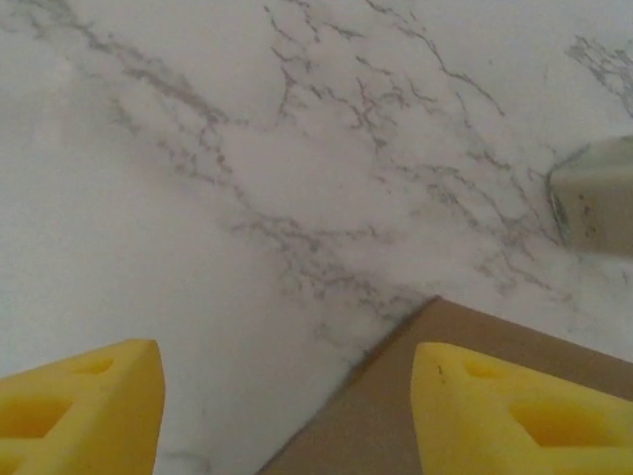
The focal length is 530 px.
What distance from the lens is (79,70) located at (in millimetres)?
143

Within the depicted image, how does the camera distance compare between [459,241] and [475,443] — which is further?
[459,241]

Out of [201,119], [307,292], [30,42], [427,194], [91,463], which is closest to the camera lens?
[91,463]

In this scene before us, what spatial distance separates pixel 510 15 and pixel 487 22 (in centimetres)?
1.3

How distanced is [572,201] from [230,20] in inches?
6.21

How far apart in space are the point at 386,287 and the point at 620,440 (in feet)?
0.44

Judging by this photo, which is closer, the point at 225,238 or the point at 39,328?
the point at 39,328

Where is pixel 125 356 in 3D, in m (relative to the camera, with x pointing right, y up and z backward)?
(-0.030, -0.019, -0.082)

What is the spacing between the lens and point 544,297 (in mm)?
239

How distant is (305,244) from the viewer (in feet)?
0.60

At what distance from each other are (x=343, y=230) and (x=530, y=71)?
11.3 centimetres

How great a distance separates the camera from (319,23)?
177mm

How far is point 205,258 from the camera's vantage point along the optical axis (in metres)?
0.17

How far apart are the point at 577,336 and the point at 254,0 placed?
0.20 metres

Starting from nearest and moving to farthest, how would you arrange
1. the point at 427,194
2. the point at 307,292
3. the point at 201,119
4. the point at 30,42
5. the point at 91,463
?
1. the point at 91,463
2. the point at 30,42
3. the point at 201,119
4. the point at 307,292
5. the point at 427,194

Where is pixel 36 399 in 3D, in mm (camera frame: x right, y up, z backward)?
(-38, -22, -70)

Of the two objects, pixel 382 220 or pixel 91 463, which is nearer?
pixel 91 463

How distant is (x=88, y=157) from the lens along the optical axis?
0.15 m

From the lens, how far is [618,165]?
20.8 cm

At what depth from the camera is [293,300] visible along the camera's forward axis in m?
0.18

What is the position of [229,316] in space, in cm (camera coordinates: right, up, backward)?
(-2.8, -2.6, -17.1)

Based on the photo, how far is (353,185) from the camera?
0.620 ft

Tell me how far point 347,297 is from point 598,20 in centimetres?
17.8
